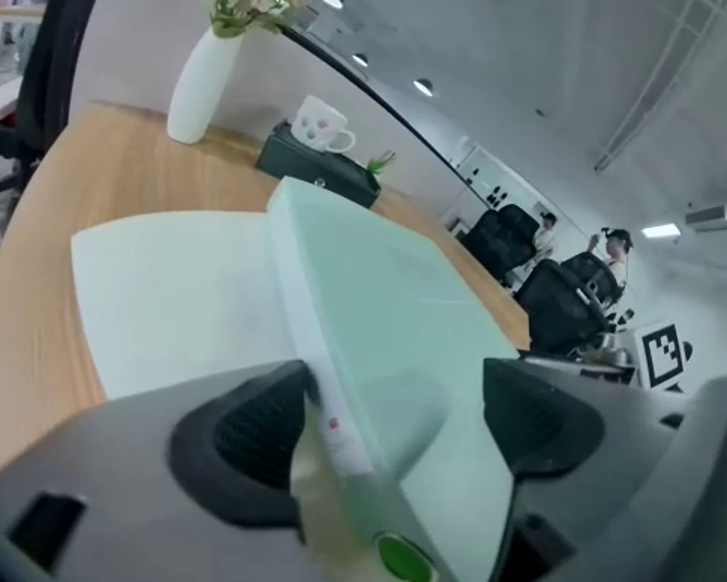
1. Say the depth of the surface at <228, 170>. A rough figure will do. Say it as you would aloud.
thirty-one centimetres
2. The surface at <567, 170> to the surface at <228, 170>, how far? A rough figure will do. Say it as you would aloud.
five hundred fifty-two centimetres
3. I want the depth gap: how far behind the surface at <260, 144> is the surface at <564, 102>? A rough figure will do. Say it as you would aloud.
one hundred fifty-six centimetres
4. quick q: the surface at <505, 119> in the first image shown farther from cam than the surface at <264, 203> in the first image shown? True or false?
true
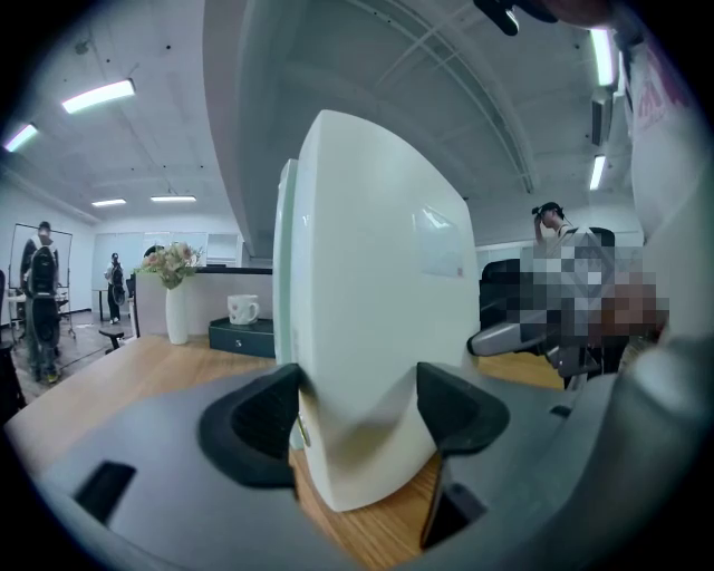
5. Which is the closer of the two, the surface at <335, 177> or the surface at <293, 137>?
the surface at <335, 177>
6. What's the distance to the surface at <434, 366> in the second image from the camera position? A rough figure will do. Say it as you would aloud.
eight centimetres
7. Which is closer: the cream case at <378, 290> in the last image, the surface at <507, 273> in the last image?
the cream case at <378, 290> in the last image
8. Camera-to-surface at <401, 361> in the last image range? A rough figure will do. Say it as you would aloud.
nine centimetres
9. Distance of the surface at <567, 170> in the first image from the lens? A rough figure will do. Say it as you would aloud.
three hundred three centimetres
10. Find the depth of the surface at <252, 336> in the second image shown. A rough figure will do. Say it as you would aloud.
thirty-nine centimetres
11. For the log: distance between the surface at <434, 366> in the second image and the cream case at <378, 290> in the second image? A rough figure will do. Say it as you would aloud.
five centimetres
